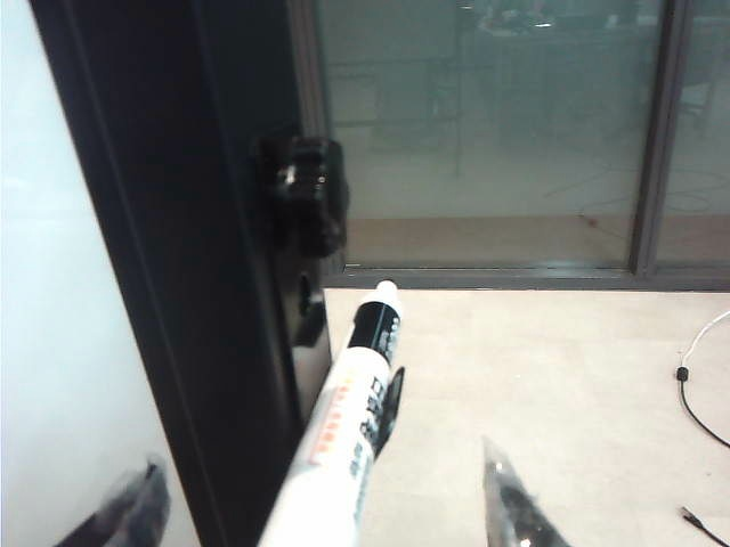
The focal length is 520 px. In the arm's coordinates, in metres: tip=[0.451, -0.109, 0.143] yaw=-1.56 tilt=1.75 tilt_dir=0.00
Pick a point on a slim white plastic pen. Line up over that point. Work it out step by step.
Slim white plastic pen: pixel (343, 445)
Spot straight below the gripper: (323, 473)
Error right in the image ≈ 0.004 m
Error up in the image ≈ 0.002 m
Image right, in the arm's axes = (cos(yaw), sin(yaw)) = (cos(-1.56), sin(-1.56)) = (0.011, -1.000)
Image up, in the arm's axes = (-sin(yaw), cos(yaw)) = (1.000, 0.011)
Move = error right * image right + error up * image up = 0.004 * (0.011, -1.000) + 0.002 * (1.000, 0.011) = (0.002, -0.004) m
Goal = tip + move = (0.451, -0.109) + (0.002, -0.004) = (0.453, -0.113) m
Distance to move = sqrt(0.002^2 + (-0.004)^2) = 0.004 m
Lined up to begin with (within 0.02 m)? 0.004 < 0.02, so yes
